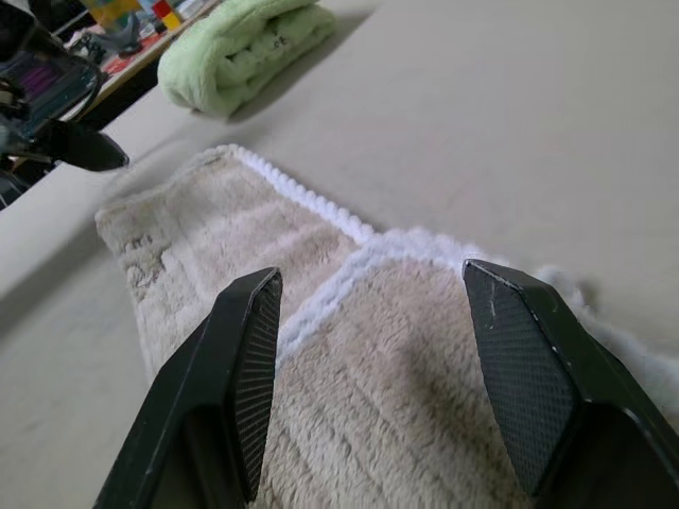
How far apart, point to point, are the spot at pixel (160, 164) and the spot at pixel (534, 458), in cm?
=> 36.7 cm
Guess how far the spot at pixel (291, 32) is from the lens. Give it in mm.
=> 357 mm
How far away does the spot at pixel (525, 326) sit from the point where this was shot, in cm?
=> 7.1 cm
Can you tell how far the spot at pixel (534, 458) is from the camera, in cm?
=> 6.7 cm
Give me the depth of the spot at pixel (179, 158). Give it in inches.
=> 14.0 in
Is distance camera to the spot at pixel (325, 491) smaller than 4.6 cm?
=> no
